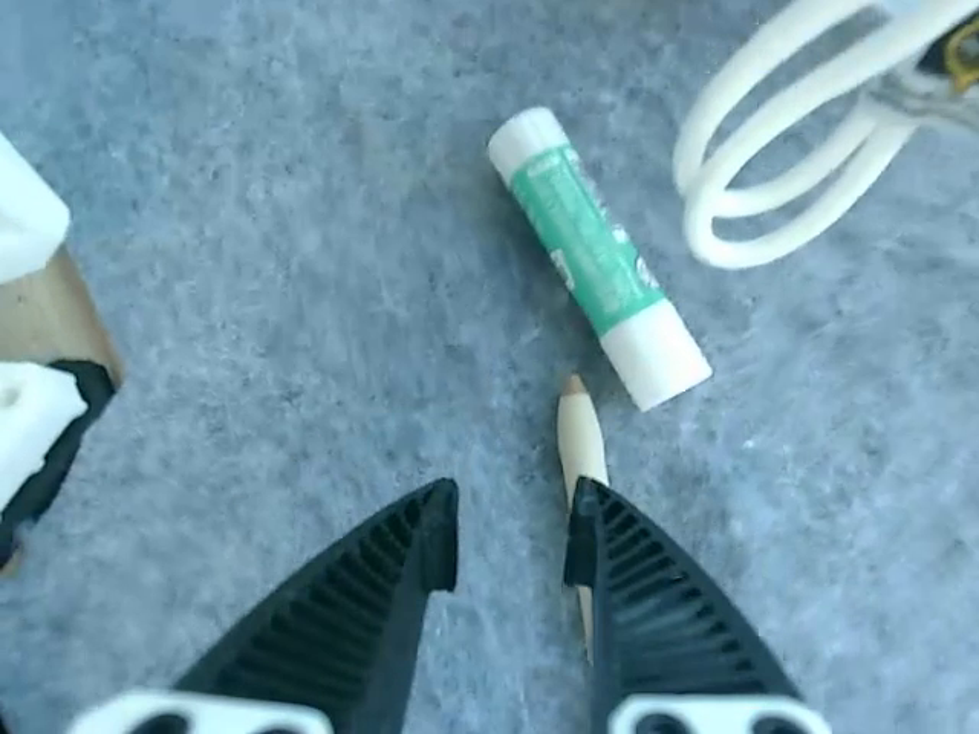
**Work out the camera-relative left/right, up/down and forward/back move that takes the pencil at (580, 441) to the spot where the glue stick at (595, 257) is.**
Right: 0.1 inches / up: 1.7 inches / back: 0.0 inches.

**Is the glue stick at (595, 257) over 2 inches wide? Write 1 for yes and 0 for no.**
0

